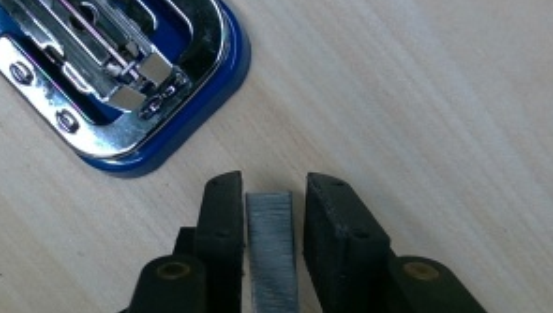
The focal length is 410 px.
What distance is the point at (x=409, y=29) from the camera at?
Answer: 4.8 in
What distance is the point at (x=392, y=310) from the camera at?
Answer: 2.6 in
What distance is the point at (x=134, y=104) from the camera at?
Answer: 4.0 in
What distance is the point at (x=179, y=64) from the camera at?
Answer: 4.1 in
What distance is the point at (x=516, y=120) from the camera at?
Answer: 4.8 in
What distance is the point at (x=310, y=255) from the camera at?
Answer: 3.6 in
